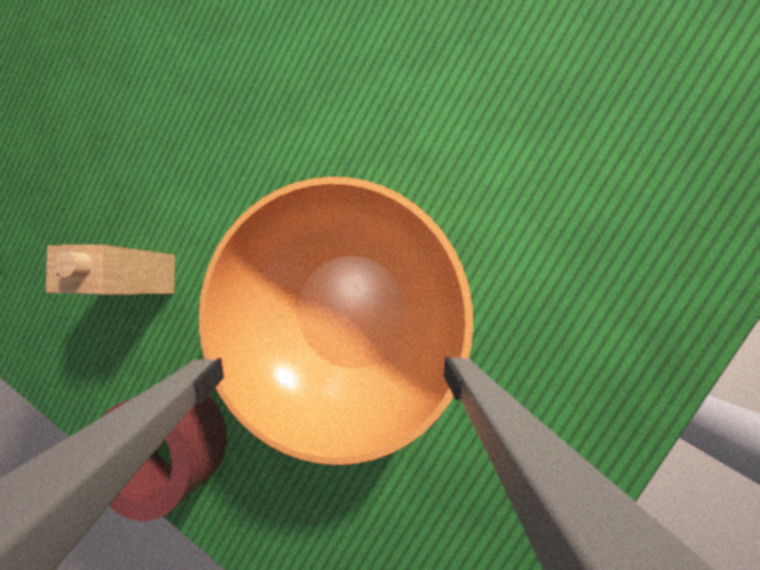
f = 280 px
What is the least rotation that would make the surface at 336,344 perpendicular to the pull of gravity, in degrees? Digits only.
0

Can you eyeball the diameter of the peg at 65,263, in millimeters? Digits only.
22

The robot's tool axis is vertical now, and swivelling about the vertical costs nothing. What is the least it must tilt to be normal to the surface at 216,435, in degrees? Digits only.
90

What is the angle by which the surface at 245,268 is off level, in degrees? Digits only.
67

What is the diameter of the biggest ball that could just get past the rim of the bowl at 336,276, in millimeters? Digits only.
200

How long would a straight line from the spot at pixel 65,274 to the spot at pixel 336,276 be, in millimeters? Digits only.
226

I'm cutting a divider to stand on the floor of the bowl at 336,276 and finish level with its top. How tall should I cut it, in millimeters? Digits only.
69

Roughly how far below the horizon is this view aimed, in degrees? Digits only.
80

